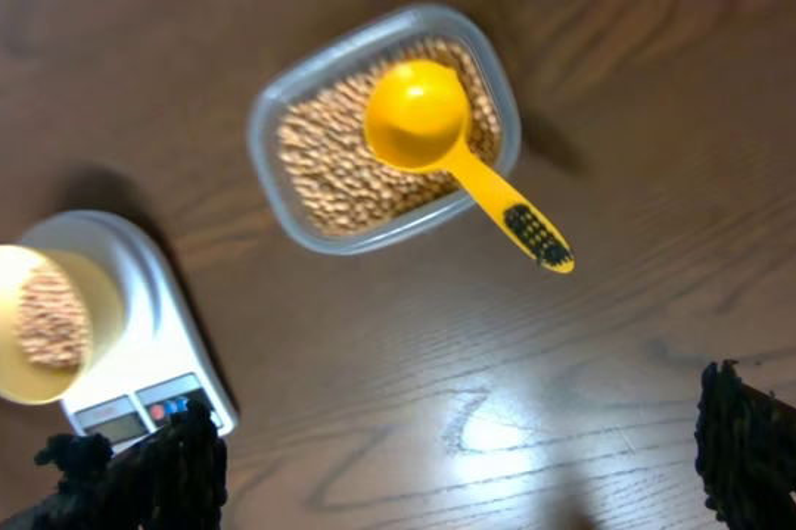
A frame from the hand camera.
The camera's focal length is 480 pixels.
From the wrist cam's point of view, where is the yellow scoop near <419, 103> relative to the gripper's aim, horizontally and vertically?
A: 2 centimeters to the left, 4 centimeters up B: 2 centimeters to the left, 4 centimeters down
A
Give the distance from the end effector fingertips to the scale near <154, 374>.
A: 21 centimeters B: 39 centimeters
B
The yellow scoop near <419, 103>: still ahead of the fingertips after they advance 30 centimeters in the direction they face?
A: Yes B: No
B
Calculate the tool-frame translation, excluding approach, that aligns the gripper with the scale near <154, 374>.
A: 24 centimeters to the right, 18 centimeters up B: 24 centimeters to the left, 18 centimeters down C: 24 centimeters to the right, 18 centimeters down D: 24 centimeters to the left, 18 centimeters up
B
